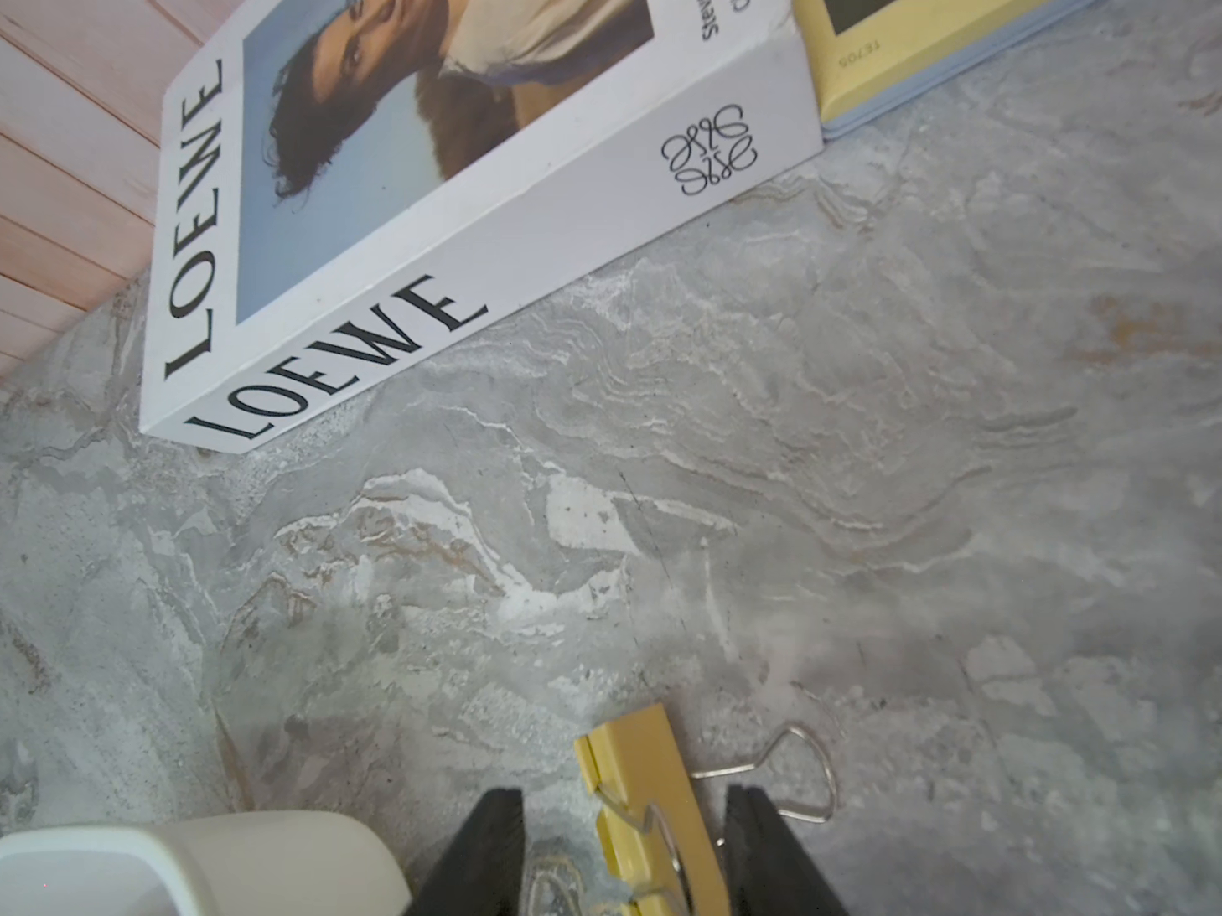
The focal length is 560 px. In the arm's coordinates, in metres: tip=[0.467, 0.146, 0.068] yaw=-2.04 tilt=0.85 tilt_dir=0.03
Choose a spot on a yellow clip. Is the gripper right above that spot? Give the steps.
Yellow clip: pixel (671, 870)
Spot straight below the gripper: (729, 766)
Gap right in the picture ~ -0.009 m
Gap up in the picture ~ -0.019 m
Picture right, in the arm's axes = (cos(yaw), sin(yaw)) = (cos(-2.04), sin(-2.04)) = (-0.452, -0.892)
Picture up, in the arm's axes = (-sin(yaw), cos(yaw)) = (0.892, -0.452)
Move = gap right * picture right + gap up * picture up = -0.009 * (-0.452, -0.892) + (-0.019) * (0.892, -0.452) = (-0.013, 0.017) m
Target = tip + move = (0.467, 0.146) + (-0.013, 0.017) = (0.454, 0.163) m
Distance to move = sqrt((-0.013)**2 + 0.017**2) = 0.021 m
Lined up (within 0.02 m)? 0.021 >= 0.02, so no
